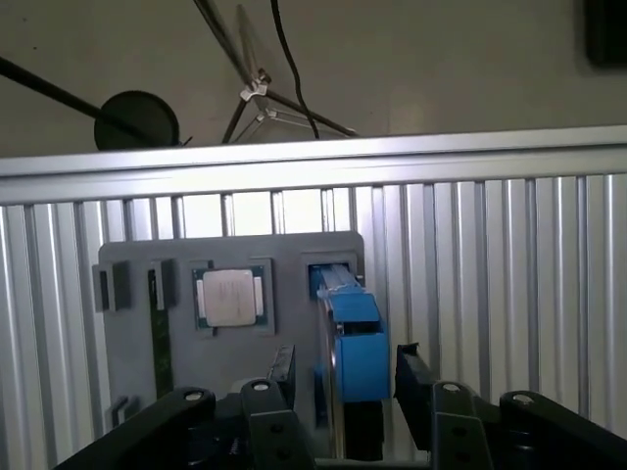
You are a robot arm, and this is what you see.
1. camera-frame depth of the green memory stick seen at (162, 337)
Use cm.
about 29.1 cm
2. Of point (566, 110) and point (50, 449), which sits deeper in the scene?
point (566, 110)
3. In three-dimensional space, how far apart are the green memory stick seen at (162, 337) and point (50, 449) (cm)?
about 13.7 cm
